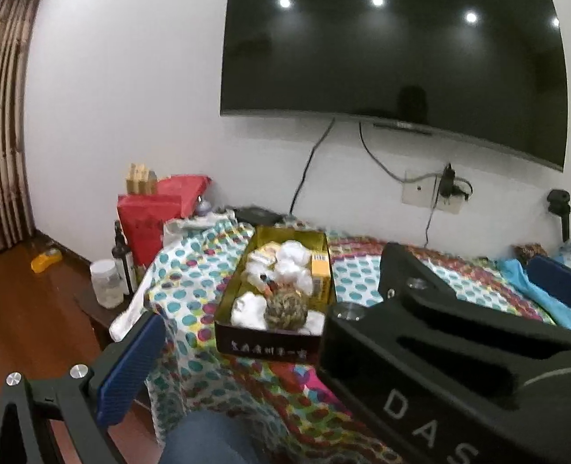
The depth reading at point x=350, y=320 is 5.5 centimetres.
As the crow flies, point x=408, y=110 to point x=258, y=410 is 66.2 centimetres.
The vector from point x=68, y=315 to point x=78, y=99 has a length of 114.9 centimetres.
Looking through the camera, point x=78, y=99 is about 99.1 centimetres away.
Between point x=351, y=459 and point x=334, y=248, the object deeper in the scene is point x=334, y=248.
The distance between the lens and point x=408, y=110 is 51.5 centimetres.
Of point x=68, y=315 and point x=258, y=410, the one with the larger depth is point x=68, y=315.
